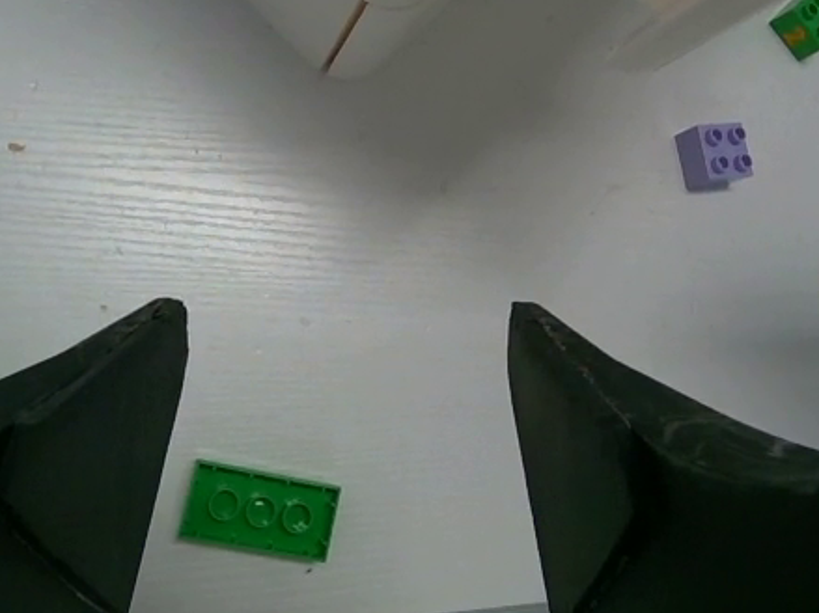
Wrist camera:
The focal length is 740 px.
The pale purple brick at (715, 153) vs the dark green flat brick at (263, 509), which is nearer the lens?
the dark green flat brick
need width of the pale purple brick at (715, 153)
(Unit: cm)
3.8 centimeters
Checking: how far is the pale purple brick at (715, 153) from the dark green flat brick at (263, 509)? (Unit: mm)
302 millimeters
